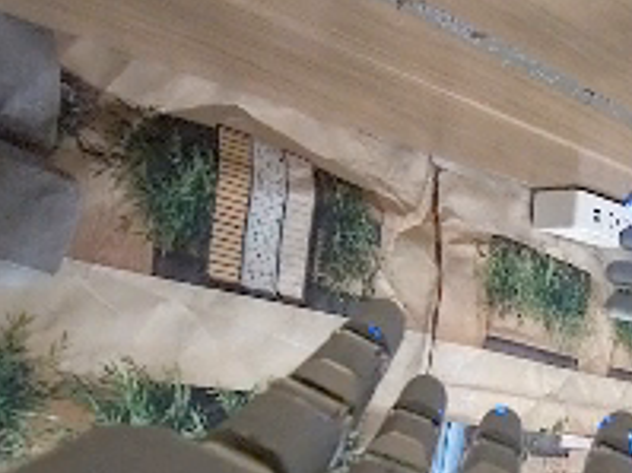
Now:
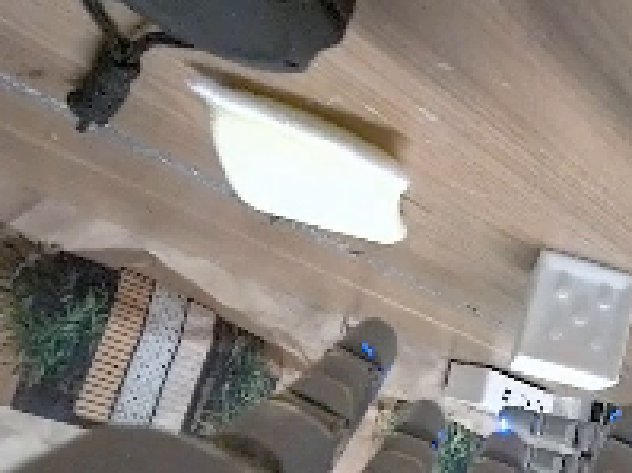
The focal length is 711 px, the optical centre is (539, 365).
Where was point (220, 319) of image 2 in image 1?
[317, 168]
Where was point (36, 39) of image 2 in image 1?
out of view
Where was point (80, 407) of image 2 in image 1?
[212, 270]
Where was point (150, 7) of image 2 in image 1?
out of view
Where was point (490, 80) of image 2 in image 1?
out of view
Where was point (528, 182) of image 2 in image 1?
out of view
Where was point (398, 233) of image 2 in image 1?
out of view
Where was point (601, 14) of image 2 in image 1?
out of view
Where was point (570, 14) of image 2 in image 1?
out of view
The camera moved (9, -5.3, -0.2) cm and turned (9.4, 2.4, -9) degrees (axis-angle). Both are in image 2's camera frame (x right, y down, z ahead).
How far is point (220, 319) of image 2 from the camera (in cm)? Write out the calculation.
Same point in image 1: (317, 168)
Lens distortion: small, but non-square pixels can throw off triangulation
Depth ≈ 68.2 cm
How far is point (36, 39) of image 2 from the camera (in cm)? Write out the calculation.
Same point in image 1: out of view, so can't triangulate
Depth ≈ 27.5 cm
